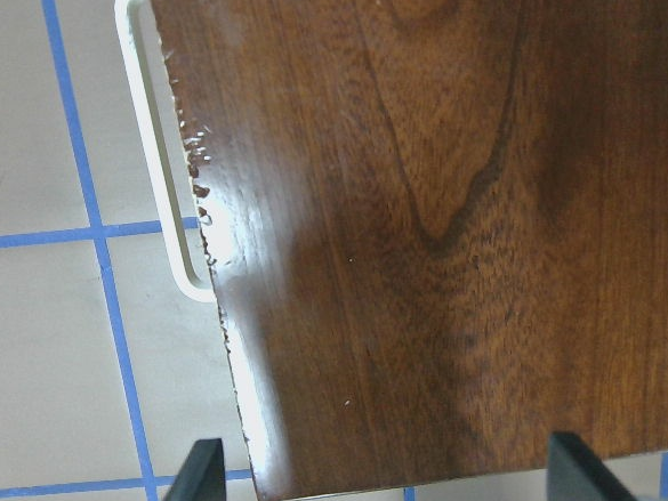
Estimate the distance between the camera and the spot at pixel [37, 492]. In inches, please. ~20.1 inches
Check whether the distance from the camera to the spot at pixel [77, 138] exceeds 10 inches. yes
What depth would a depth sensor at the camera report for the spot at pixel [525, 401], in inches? ~9.4 inches
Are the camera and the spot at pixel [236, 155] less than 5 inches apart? no
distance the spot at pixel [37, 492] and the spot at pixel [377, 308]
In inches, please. ~18.1 inches
